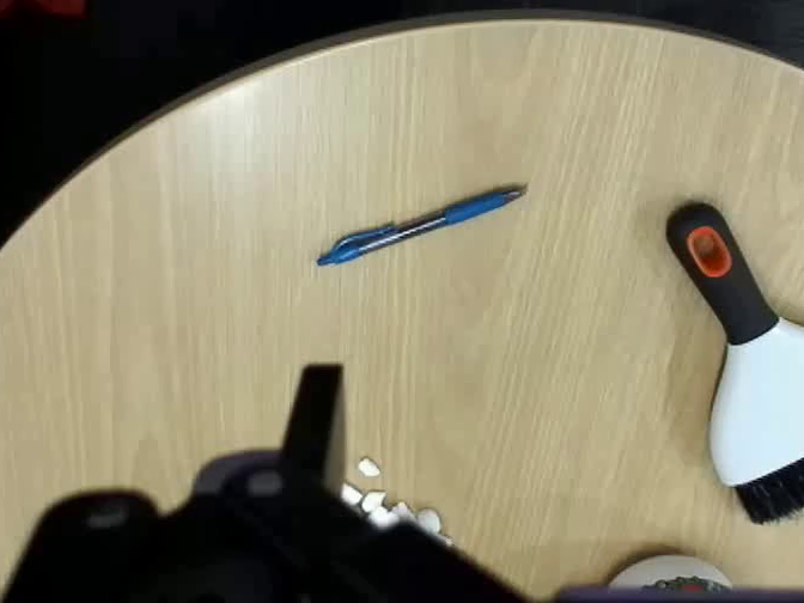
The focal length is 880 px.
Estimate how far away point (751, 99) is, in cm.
53.4
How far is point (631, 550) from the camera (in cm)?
72.9
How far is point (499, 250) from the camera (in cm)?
57.5
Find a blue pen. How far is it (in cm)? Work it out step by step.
Position in the image: (377, 238)
Endpoints: (318, 258), (524, 187)
Span in the image = sqrt((524 - 318)**2 + (258 - 187)**2) = 218 px
Real span ~ 13.8 cm
Depth = focal length * real span / span in the image = 880 * 13.8 / 218 = 55.7 cm
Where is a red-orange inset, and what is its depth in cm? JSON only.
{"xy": [707, 247], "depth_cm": 57.0}
